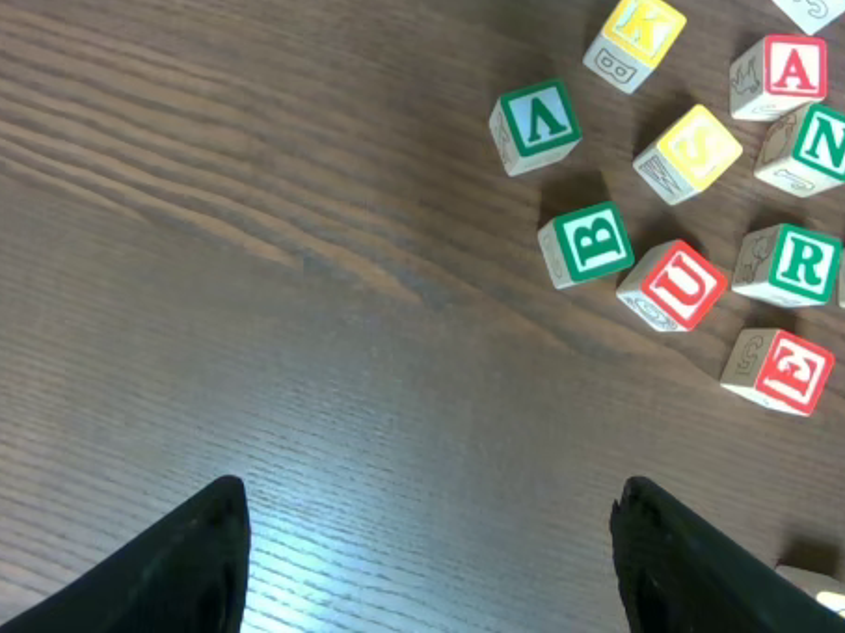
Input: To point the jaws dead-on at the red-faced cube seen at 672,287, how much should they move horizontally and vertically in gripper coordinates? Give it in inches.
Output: Right: 4.3 inches, then down: 1.6 inches.
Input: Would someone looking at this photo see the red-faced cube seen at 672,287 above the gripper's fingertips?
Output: Yes.
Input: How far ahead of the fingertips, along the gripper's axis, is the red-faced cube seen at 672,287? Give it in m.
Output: 0.169 metres.
